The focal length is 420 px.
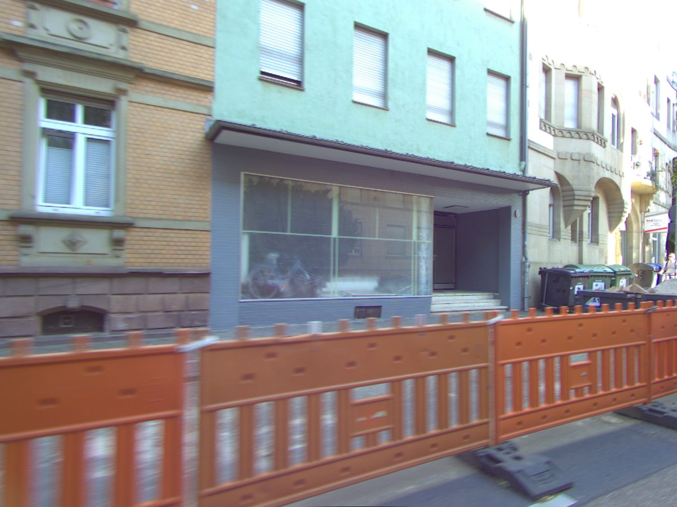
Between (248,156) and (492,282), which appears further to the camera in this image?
(492,282)

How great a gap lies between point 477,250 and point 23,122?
11.7m

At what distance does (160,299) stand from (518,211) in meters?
10.1

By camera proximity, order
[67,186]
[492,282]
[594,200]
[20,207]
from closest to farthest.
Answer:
[20,207], [67,186], [492,282], [594,200]

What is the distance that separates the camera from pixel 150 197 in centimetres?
786

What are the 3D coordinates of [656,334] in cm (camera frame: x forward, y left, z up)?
(419, -334, -82)

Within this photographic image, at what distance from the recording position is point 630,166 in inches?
769

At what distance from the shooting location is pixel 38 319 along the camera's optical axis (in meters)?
7.26

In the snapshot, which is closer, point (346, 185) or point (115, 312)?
point (115, 312)

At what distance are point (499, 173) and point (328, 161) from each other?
14.8 feet

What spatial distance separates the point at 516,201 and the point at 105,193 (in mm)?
10685

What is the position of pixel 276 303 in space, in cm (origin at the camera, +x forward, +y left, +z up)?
(894, 130, -103)

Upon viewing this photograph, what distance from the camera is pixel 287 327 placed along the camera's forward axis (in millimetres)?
8815

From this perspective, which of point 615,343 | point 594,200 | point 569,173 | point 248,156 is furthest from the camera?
point 594,200

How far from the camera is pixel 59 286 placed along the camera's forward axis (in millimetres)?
7167

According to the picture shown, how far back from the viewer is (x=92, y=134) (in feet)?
25.1

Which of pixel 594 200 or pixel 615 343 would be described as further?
pixel 594 200

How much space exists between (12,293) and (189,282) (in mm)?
2618

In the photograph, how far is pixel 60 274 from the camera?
7212 millimetres

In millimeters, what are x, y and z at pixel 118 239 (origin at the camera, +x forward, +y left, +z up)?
(7556, 3853, 235)

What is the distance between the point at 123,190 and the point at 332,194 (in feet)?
13.7

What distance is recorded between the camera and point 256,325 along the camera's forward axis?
8.67 meters

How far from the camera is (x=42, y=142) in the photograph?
760 cm
